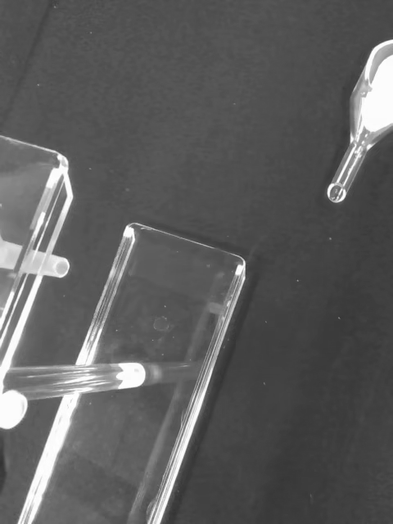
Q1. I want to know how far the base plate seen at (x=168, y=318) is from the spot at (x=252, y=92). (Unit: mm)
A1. Somewhere around 169mm.

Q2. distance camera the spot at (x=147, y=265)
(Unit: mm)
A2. Estimated at 359mm.

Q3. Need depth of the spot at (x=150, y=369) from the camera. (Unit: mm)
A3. 344mm or so.

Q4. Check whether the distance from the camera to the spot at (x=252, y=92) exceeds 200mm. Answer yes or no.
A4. Yes

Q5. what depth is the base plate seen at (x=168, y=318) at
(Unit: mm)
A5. Its depth is about 346mm.

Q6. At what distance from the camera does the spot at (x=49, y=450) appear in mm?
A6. Roughly 364mm.

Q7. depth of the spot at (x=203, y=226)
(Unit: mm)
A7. It's about 349mm away.

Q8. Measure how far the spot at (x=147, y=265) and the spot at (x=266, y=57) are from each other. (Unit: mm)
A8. Roughly 169mm.

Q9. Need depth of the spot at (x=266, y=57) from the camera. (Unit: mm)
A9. It's 354mm away.

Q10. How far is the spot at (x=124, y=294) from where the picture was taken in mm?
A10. Estimated at 362mm.

